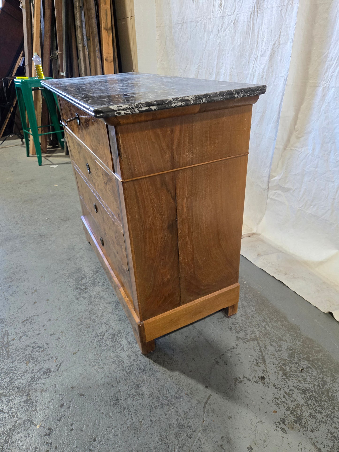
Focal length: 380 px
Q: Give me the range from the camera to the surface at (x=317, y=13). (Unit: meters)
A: roughly 1.86 m
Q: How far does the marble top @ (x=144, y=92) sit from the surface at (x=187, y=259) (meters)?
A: roughly 0.71 m
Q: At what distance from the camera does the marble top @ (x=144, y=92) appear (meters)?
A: roughly 1.45 m
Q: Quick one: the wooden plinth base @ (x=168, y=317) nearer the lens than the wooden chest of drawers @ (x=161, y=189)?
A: no
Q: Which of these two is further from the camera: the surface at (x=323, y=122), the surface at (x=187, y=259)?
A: the surface at (x=323, y=122)
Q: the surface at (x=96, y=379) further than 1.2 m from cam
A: yes
